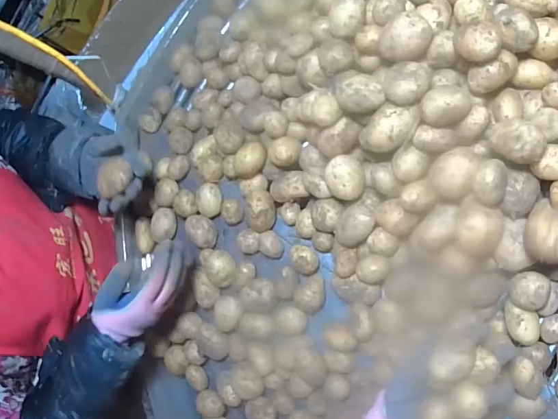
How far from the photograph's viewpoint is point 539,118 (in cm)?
37.8

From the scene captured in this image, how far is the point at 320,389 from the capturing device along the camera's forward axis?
1.774 feet

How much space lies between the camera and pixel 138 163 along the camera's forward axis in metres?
0.586

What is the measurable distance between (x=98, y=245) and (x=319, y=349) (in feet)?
1.384

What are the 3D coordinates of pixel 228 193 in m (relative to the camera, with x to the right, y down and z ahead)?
(-0.080, -0.025, 0.653)

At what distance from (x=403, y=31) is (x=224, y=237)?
1.308 feet

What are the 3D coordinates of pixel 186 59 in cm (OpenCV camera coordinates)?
(-18.3, -26.1, 71.2)

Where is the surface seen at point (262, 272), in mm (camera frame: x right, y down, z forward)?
(-25, 90, 620)

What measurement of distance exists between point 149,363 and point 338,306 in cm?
36.1

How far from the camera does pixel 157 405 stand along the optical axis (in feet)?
2.217

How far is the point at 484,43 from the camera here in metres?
0.351

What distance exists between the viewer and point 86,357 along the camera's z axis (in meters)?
0.473

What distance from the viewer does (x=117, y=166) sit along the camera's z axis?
561 millimetres

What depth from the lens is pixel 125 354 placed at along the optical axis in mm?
503

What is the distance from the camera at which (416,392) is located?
1.178ft
